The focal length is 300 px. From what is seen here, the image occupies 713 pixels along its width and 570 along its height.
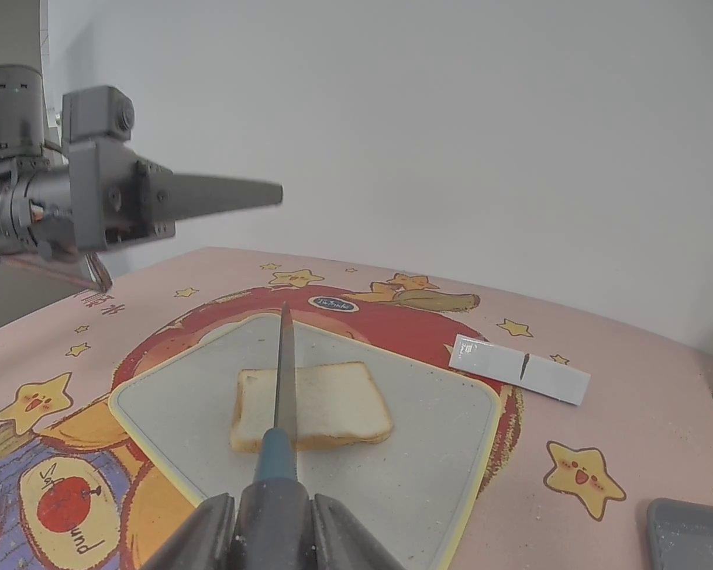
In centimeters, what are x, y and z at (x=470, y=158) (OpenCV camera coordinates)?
(16.6, -18.1, 43.1)

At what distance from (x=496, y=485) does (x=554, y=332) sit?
25.4cm

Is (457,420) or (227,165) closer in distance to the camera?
(457,420)

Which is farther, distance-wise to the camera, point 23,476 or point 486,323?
point 486,323

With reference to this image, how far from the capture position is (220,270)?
0.505m

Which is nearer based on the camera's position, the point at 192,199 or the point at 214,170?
the point at 192,199

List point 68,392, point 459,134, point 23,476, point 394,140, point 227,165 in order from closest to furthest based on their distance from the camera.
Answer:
point 23,476 < point 68,392 < point 459,134 < point 394,140 < point 227,165

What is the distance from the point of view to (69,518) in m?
0.084

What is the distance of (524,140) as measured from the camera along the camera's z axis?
396 millimetres

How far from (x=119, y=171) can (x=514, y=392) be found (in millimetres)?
303

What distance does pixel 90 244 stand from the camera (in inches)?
3.87

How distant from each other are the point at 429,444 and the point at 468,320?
20.3cm

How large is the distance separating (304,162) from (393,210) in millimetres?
178

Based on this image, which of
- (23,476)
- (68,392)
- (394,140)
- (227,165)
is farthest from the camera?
(227,165)

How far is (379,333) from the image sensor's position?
312mm

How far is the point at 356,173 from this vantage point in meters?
0.502

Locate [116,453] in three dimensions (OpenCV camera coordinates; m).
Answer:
(-0.151, 0.106, 0.134)

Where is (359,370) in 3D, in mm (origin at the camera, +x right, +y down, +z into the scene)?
(4, 64, 226)

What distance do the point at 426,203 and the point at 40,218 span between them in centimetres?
46.2

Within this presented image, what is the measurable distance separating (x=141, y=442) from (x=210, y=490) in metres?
0.067

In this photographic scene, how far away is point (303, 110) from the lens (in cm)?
49.8

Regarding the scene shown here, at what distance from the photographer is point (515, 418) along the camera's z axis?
20.7cm

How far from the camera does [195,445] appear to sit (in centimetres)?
15.2
